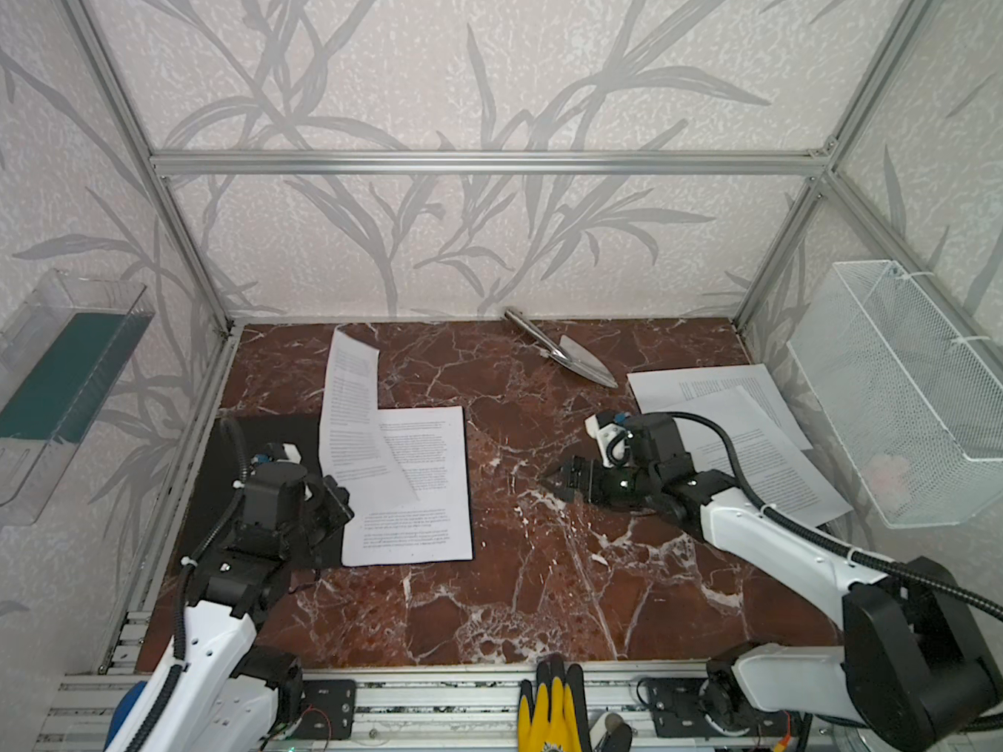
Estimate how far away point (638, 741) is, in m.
0.74
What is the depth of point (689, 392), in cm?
112.0
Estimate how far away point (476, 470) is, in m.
1.00
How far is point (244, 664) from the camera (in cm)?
65.8
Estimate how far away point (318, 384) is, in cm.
113.1
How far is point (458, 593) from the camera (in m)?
0.86
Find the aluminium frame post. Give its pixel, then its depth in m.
(209, 290), 1.174 m
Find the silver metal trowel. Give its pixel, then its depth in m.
(571, 352), 1.168 m
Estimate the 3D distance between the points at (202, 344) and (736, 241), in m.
1.17
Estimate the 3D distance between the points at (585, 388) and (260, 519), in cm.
72.5
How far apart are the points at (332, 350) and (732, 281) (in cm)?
89.7
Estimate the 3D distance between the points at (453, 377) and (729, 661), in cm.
67.9
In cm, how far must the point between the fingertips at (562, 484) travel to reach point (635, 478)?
14.5
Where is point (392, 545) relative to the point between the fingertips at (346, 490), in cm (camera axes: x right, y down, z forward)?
5.9, 11.0, 8.9
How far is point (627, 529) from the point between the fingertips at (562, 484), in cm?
16.0
